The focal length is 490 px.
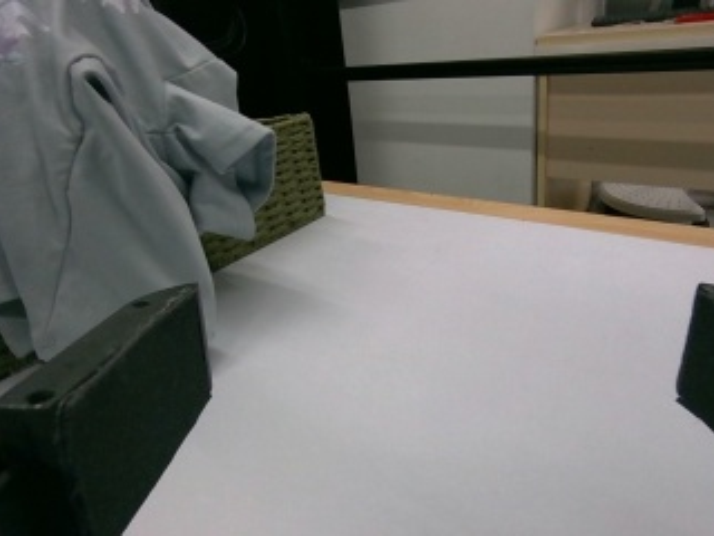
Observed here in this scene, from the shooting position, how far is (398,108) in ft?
5.520

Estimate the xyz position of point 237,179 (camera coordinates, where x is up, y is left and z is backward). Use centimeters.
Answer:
(7.0, 9.3, -39.2)

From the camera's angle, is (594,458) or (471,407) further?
(471,407)

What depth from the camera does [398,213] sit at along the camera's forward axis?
1.844 ft

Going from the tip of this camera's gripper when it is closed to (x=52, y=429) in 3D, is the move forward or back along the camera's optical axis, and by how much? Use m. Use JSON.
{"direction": "back", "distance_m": 0.053}

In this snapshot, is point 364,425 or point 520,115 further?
point 520,115

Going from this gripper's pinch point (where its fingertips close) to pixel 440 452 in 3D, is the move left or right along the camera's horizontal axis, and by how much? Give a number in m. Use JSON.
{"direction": "right", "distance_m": 0.024}

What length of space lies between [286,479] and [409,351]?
116 mm

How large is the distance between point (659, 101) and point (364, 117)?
0.960m

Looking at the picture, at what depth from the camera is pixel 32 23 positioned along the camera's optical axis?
300 millimetres

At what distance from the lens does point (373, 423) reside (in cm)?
26.9

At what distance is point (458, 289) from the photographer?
38.8 cm

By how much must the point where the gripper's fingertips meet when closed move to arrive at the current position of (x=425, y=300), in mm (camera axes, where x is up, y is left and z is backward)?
(-19, -36, -268)

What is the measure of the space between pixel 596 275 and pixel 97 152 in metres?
0.360

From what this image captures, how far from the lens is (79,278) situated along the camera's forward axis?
30.6cm

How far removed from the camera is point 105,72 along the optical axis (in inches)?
11.38

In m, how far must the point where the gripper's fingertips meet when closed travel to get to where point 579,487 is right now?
0.160

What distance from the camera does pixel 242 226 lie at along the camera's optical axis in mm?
388

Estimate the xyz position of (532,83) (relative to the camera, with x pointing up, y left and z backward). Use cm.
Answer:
(54.0, -51.4, -137.6)

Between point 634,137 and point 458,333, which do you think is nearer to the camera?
point 458,333

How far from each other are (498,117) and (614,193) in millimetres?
625

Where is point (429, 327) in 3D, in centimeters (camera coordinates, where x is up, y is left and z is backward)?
(-4.2, -5.2, -34.4)

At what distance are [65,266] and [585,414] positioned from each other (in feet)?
1.018

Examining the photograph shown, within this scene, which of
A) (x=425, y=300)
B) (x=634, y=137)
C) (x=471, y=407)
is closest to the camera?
(x=471, y=407)

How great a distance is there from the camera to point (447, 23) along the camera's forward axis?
143.9 cm

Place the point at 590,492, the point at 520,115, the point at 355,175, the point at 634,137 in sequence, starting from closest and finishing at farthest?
the point at 590,492 < the point at 634,137 < the point at 520,115 < the point at 355,175

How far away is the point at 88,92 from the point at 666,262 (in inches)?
16.62
